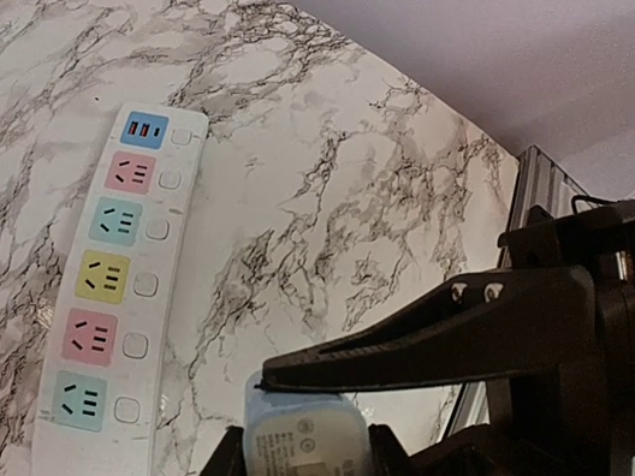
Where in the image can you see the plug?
[306,460]

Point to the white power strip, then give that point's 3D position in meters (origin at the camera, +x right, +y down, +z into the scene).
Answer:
(113, 298), at (-0.133, 0.040, 0.241)

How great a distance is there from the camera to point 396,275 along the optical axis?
14.02 inches

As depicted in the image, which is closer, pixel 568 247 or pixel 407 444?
pixel 568 247

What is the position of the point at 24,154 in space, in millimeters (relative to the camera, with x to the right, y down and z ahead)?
(-253, -72, 284)

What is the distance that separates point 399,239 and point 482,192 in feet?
0.474

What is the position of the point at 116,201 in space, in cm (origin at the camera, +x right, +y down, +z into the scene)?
(-14.5, -2.6, 26.7)

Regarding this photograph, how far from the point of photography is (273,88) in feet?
1.319

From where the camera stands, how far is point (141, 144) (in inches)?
11.50

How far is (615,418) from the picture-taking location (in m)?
0.075

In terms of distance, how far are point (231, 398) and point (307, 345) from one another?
7.1 centimetres

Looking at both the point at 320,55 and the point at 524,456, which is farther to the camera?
the point at 320,55

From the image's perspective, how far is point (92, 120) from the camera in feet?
1.044

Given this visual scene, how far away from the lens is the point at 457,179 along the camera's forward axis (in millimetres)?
437

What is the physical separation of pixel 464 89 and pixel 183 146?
0.388 meters

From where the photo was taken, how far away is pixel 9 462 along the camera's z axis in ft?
0.632

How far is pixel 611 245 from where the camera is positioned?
8.9 cm

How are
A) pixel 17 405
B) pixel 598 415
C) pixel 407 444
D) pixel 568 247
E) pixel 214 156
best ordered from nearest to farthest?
pixel 598 415
pixel 568 247
pixel 17 405
pixel 407 444
pixel 214 156

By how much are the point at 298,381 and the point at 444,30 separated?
49.8 centimetres
